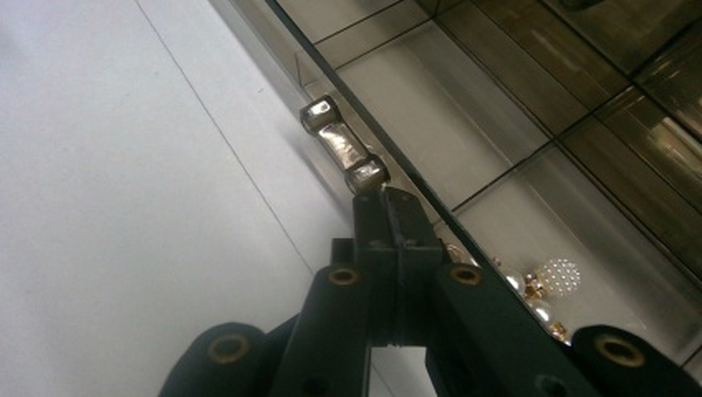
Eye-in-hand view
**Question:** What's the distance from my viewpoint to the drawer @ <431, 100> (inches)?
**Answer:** 5.4in

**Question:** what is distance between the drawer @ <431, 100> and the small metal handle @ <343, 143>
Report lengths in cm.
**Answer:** 5.5cm

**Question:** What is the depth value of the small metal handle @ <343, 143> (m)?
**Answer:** 0.098m

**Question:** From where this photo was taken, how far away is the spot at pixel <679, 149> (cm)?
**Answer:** 9.8cm

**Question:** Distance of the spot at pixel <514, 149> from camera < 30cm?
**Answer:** yes

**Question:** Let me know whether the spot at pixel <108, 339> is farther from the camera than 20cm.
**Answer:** no

